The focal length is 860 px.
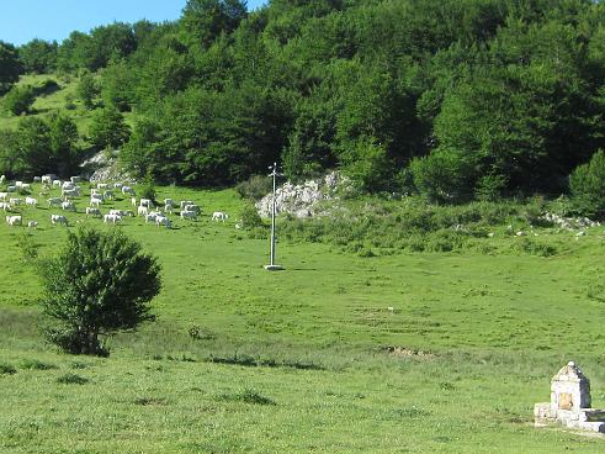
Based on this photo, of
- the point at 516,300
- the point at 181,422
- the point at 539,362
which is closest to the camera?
the point at 181,422

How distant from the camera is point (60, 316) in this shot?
38.4 metres

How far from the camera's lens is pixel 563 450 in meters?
20.4

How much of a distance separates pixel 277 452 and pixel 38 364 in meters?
14.3

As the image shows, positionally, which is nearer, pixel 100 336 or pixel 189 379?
pixel 189 379

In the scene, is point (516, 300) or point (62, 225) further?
point (62, 225)

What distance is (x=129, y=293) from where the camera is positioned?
1539 inches

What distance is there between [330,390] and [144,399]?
733 centimetres

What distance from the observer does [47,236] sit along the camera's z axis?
70.5m

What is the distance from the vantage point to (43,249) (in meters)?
64.3

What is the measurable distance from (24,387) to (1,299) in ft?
105

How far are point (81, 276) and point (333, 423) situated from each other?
773 inches

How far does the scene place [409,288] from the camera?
61.0m

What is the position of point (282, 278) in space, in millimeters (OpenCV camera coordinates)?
(-1469, 3716, 62329)

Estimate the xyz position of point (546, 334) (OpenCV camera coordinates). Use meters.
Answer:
(13.95, 6.20, 50.27)

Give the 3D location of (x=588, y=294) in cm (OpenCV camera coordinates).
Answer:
(1982, 469, 6108)

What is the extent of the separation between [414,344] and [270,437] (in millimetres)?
28099

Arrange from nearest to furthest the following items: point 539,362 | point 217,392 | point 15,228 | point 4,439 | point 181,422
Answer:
point 4,439 < point 181,422 < point 217,392 < point 539,362 < point 15,228

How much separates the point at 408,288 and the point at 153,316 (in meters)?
24.7

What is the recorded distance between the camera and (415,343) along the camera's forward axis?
155ft

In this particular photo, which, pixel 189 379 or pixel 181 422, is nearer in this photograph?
pixel 181 422

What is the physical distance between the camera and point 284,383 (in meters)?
30.2

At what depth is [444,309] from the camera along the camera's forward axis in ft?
182
